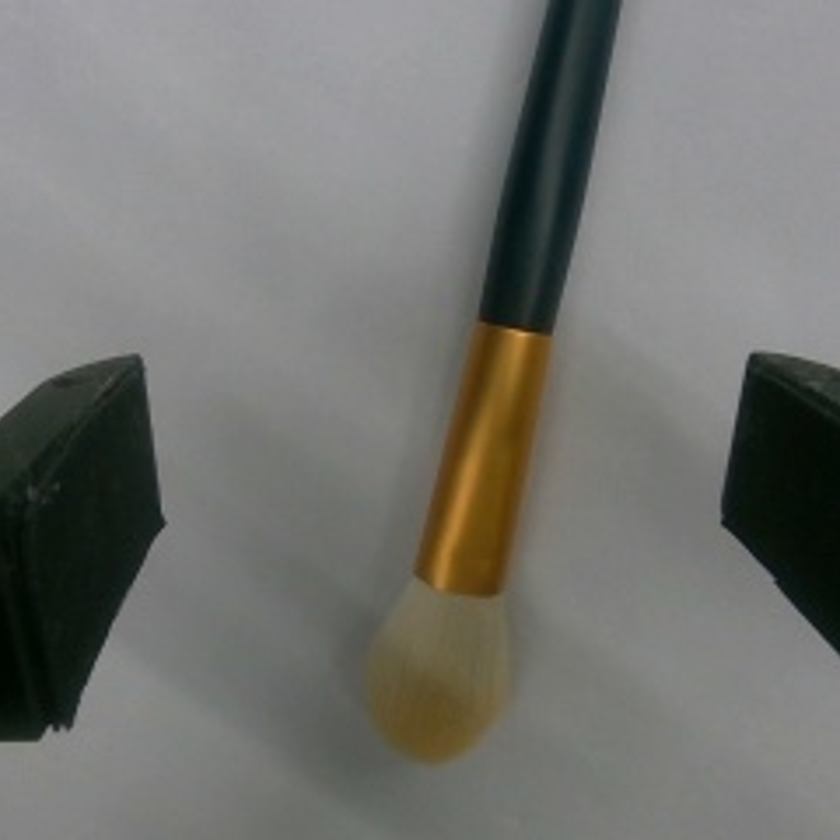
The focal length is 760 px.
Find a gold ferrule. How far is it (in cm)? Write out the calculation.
Pixel: (495, 425)
Edges: (456, 593), (509, 329)
Span in pixels = √((509 − 456)² + (593 − 329)²) = 269 px
Physical span ≈ 4.6 cm
Distance = focal length × physical span ÷ span in pixels = 760 × 4.6 ÷ 269 = 13.0 cm
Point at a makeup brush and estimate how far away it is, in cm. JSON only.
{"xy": [435, 656], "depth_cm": 13.1}
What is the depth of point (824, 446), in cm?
8.3
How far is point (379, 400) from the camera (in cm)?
13.8
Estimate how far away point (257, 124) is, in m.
0.131
